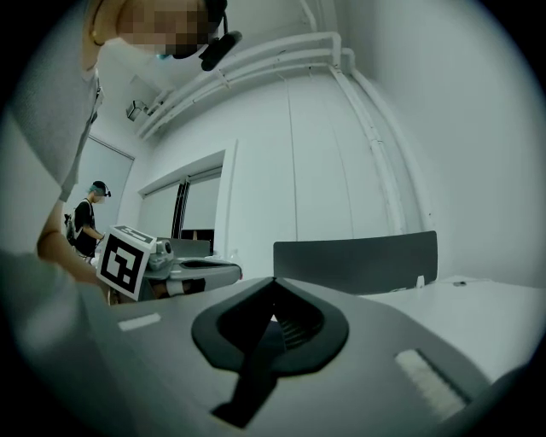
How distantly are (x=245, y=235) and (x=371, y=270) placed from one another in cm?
70.0

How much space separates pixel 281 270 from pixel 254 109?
55.35 inches

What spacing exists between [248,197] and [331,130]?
74.8cm

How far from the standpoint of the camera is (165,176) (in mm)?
1345

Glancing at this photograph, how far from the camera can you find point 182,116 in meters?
1.745

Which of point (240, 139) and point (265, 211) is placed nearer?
point (265, 211)

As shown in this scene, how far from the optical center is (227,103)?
1268 millimetres

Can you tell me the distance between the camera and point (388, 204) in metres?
0.521

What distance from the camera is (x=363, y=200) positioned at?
0.625 m

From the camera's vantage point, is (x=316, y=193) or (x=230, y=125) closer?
(x=316, y=193)

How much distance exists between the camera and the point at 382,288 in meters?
0.419

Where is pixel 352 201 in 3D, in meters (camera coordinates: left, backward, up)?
(-0.425, -0.642, 0.077)

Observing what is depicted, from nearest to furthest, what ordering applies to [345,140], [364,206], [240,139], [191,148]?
[364,206] → [345,140] → [240,139] → [191,148]

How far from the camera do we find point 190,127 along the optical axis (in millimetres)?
1434

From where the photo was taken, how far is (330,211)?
0.670 meters

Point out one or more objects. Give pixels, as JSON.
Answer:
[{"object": "person", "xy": [84, 226]}]

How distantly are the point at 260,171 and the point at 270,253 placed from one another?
547 millimetres

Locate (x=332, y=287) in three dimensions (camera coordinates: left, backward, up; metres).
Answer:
(-0.249, -0.493, -0.311)
